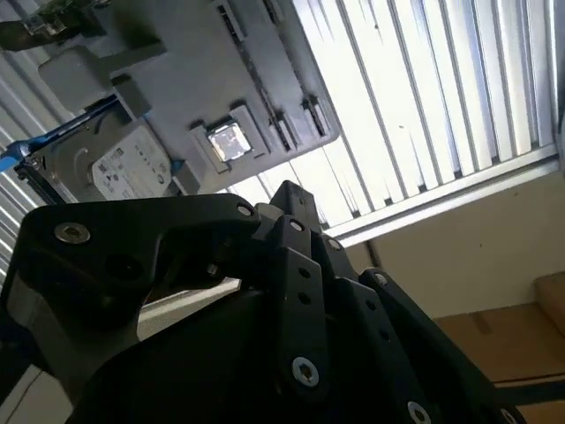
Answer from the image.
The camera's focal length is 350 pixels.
> Find the distance between point [415, 109] and the camera. (Unit: m)
~0.347 m
> In this image, is point [367, 123] over 0.72 m away from the camera? Write 1 for yes and 0 for no.
0
> What distance separates point [525, 153] from the camera? (Unit: m)
~0.369 m
> Next, the distance between point [504, 141] and point [415, 109]. (Unit: m)
~0.105 m
> Find the depth of point [504, 141]. (Unit: m)
~0.362 m
> what depth is point [166, 108] at
(Unit: m)
~0.340 m
